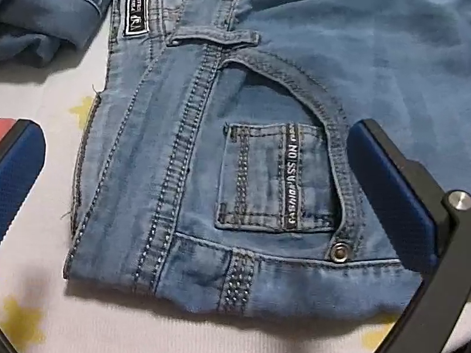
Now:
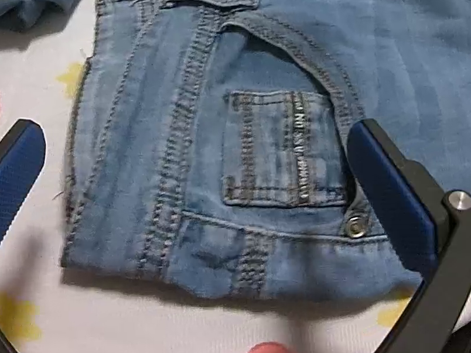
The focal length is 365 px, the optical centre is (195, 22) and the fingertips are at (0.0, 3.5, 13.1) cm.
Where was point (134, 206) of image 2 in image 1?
[131, 226]
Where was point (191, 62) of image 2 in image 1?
[193, 97]
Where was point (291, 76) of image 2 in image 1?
[288, 109]
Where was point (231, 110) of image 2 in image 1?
[229, 141]
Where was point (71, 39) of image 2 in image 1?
[85, 74]
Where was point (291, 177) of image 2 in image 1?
[281, 204]
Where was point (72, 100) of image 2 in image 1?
[83, 130]
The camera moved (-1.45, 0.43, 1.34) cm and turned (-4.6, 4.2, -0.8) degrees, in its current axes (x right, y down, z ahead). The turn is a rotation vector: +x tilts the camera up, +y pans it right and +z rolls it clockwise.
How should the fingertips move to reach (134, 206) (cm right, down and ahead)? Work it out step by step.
In image 1: (131, 226)
Lens distortion: too large to triangulate
Depth: about 12.4 cm
Right of the camera: about -2.3 cm
Down from the camera: about 7.0 cm
From the fingertips = (right, down, depth) - fingertips = (-2.3, 7.0, 12.4) - (0.0, 3.5, 13.1) = (-2.3, 3.5, -0.7) cm
Would the fingertips close on that exact spot? no
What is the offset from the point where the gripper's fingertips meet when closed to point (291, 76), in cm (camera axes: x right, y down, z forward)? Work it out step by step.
In image 1: (288, 109)
Lens distortion: small
With the camera's turn undone = (288, 109) rotated by (4.6, -4.2, 0.8) degrees = (258, 79)
Parallax in x = 258 - 291 = -33 px
Pixels from centre = 258 - 195 = 63 px
Depth = (focal length * move right - pixels from centre * move ahead) / parallax = (365 * (-1.45) - 63 * 1.34) / (-33) = (-529.25 - 84.42) / (-33) = -613.67 / (-33) = 18.6 cm
Right of the camera = (x - centre x) * depth / focal length = (291 - 195) * 18.6 / 365 = 4.9 cm
Down from the camera = (y - centre y) * depth / focal length = (76 - 22) * 18.6 / 365 = 2.8 cm
From the fingertips = (right, down, depth) - fingertips = (4.9, 2.8, 18.6) - (0.0, 3.5, 13.1) = (4.9, -0.7, 5.5) cm
Would the fingertips close on that exact spot? no
